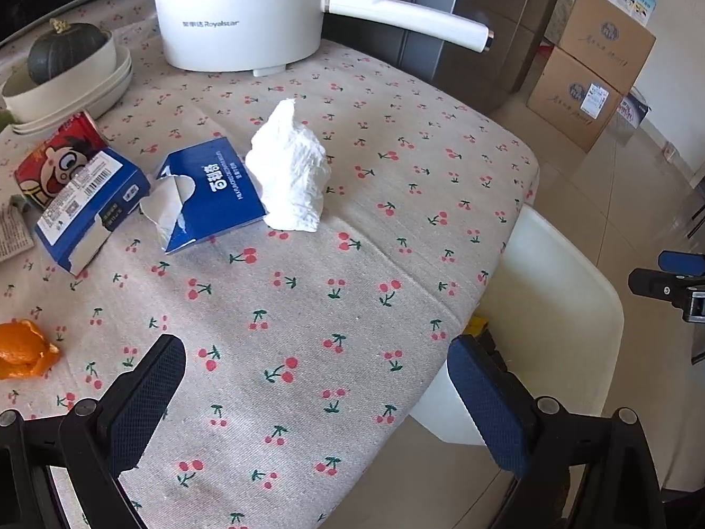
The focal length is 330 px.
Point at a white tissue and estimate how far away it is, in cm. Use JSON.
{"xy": [288, 166], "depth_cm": 18.0}
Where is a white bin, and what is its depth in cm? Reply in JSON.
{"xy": [553, 312], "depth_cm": 35.3}
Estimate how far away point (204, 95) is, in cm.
31.1
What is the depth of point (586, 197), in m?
0.797
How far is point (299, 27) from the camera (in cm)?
31.4
